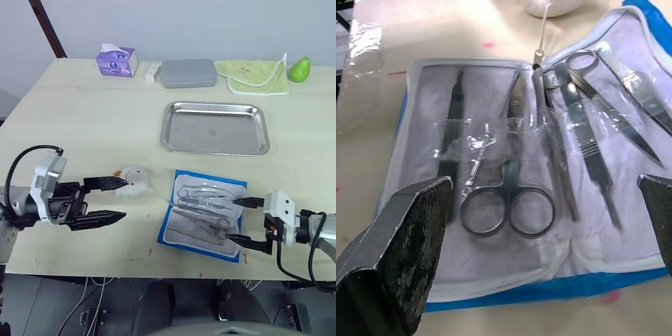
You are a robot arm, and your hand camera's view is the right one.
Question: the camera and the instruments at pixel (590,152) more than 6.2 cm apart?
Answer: Yes

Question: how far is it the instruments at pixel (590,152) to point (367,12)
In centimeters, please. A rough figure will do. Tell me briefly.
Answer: The instruments at pixel (590,152) and point (367,12) sit about 27 cm from each other.

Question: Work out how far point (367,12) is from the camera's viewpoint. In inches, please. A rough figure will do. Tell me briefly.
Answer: The estimated depth of point (367,12) from the camera is 11 in.

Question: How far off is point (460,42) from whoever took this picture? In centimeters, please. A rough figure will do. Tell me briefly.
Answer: The camera is separated from point (460,42) by 22 cm.

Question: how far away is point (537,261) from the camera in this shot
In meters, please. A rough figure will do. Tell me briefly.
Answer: Point (537,261) lies at roughly 0.11 m from the camera.

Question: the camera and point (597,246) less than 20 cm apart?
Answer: Yes

